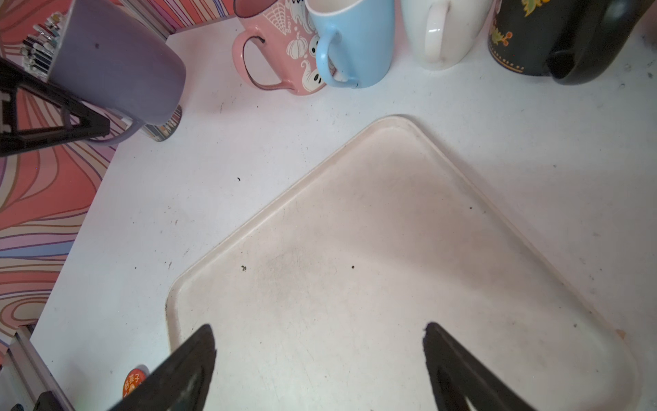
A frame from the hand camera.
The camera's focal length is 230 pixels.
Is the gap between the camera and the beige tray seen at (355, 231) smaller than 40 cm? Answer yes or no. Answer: yes
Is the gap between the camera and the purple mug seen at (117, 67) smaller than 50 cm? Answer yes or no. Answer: yes
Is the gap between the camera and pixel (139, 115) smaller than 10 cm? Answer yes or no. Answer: no
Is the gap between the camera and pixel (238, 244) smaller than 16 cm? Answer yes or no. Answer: no
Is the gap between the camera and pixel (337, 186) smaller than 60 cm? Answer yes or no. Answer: yes
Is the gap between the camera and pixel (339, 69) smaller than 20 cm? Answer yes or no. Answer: no
